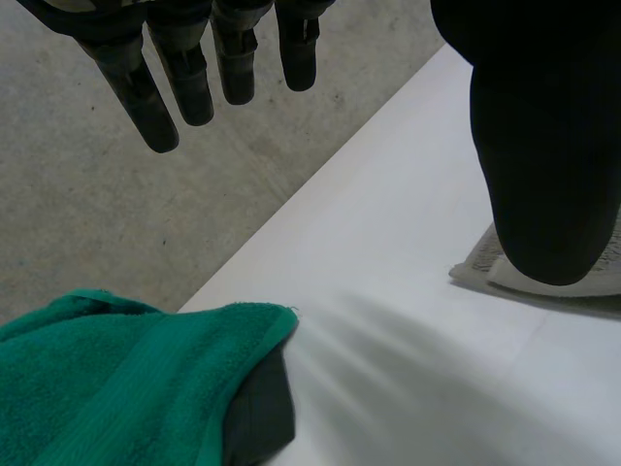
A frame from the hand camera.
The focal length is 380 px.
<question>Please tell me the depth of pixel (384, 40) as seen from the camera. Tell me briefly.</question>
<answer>Approximately 774 mm.</answer>
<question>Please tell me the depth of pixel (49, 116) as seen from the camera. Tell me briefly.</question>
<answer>Approximately 548 mm.</answer>
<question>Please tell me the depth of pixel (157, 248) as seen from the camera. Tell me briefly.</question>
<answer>Approximately 632 mm.</answer>
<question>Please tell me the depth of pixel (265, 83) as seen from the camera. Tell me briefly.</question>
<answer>Approximately 679 mm.</answer>
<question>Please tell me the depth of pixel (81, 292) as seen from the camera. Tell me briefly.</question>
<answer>Approximately 329 mm.</answer>
